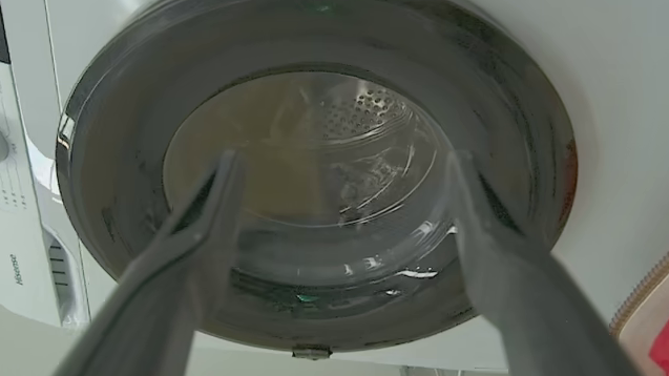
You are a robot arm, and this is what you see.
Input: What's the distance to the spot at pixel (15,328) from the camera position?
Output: 137.1 cm.
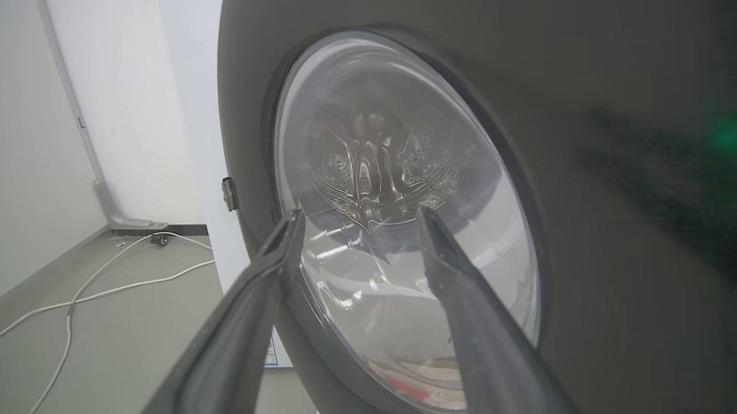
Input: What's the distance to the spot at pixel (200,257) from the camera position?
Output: 102.5 cm.
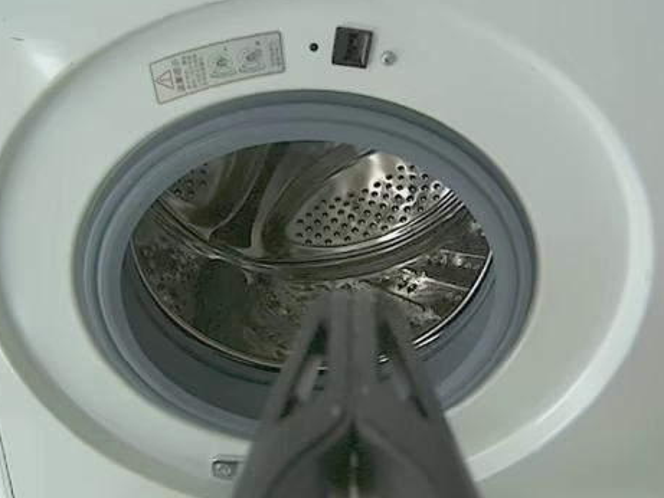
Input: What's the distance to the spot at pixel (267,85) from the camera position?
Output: 44.0 cm.
